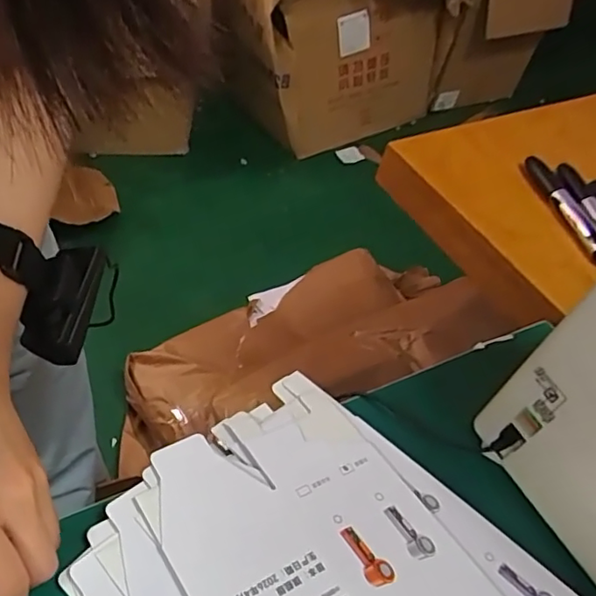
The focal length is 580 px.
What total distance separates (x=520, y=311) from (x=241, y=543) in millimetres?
320

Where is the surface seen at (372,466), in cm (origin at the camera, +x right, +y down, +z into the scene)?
(4.1, 9.7, 33.1)

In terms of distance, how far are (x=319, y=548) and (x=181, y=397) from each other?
0.805m

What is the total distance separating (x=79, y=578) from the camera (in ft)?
0.845

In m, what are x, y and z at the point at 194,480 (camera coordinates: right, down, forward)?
(-0.055, 0.098, 0.297)

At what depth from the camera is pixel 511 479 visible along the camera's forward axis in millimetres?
367

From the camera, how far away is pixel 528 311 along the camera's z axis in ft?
1.616

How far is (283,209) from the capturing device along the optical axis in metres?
1.773

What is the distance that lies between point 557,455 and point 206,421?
77.1cm

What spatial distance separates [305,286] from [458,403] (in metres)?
0.905

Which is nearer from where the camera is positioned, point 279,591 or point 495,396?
point 279,591

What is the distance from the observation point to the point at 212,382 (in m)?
1.074

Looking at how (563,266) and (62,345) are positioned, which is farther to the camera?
(563,266)

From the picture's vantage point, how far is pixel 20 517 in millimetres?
234

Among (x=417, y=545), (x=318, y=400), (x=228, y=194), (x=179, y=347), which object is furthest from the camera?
(x=228, y=194)

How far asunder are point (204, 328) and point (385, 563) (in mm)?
945

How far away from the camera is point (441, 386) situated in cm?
40.6

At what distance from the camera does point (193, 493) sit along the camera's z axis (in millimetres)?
291

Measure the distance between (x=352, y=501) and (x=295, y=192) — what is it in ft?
5.135

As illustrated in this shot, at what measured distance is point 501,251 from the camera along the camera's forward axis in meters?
0.513

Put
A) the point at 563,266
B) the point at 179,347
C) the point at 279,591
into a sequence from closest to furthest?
the point at 279,591, the point at 563,266, the point at 179,347

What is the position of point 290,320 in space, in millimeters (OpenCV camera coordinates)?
(-21, 51, 1207)

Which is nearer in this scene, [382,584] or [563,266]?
[382,584]
